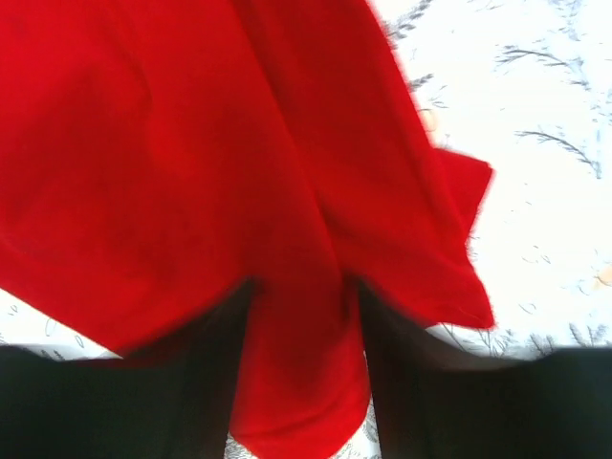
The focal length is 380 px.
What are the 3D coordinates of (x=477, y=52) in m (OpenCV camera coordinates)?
(0.059, -0.063, 0.129)

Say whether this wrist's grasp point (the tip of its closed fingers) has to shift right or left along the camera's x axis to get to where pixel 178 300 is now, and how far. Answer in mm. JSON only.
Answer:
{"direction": "left", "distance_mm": 52}

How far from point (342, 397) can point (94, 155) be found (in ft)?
0.471

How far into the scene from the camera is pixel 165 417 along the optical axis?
0.062 meters

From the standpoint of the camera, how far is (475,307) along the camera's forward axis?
0.160 metres

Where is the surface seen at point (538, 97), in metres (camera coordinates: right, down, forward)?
(0.085, -0.050, 0.136)

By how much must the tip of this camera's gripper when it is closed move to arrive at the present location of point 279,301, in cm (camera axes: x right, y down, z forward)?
(-0.9, 0.8, 0.3)

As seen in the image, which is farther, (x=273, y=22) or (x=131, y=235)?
(x=131, y=235)

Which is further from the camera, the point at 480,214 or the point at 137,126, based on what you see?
the point at 480,214

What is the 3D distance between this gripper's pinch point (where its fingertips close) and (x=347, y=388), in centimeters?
6.0

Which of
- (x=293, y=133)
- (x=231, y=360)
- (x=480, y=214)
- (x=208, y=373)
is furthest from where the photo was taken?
(x=480, y=214)

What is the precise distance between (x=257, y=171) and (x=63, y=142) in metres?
0.068

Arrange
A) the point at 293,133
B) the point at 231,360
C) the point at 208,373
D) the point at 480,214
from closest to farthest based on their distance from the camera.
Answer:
the point at 208,373
the point at 231,360
the point at 293,133
the point at 480,214

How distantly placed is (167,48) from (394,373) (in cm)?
11.4

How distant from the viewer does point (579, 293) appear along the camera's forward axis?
6.84 inches

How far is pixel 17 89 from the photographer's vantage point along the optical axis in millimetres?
122

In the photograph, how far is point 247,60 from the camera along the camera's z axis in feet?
0.388

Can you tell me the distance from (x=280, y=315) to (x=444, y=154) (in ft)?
0.295

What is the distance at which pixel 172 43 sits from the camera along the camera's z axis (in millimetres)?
115

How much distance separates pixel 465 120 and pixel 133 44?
0.382 ft

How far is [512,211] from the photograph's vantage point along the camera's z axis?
0.155 m

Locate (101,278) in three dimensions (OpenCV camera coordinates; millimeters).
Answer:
(-82, 18, 150)

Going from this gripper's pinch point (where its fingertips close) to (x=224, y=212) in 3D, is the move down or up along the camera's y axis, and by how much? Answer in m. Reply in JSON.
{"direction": "up", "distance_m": 0.027}

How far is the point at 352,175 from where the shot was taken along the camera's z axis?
13.9 centimetres

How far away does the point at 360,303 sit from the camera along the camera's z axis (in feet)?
0.446

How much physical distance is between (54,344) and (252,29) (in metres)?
0.162
